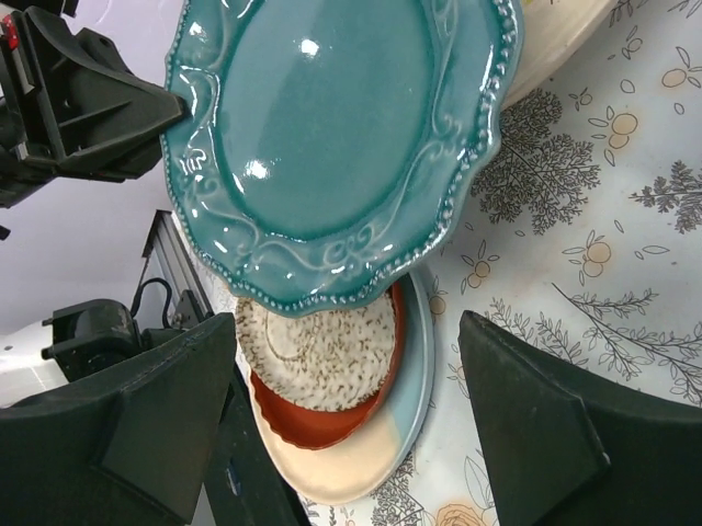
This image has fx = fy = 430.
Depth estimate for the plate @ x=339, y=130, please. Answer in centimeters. 19.8 centimeters, roughly.
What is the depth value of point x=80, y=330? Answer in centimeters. I'd estimate 41.9 centimeters.
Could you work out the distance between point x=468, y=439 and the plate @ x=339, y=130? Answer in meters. Around 0.173 meters, point to point.
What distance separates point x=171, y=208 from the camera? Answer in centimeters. About 71.5 centimeters.
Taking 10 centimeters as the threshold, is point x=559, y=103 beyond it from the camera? yes
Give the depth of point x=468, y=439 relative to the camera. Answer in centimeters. That's 23.1 centimeters.
